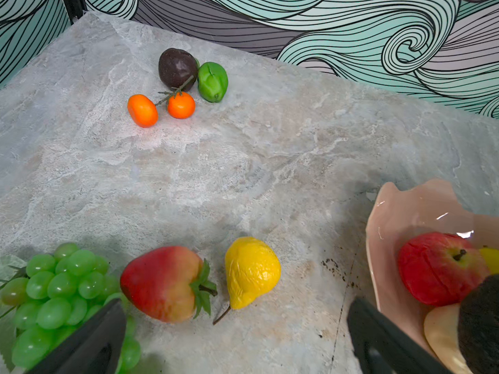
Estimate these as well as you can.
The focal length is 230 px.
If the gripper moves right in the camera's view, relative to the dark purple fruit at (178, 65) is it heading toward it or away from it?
away from it
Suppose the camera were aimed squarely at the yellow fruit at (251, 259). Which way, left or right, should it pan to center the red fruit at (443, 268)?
right
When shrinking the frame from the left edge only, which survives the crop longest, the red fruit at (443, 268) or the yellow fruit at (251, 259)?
the red fruit
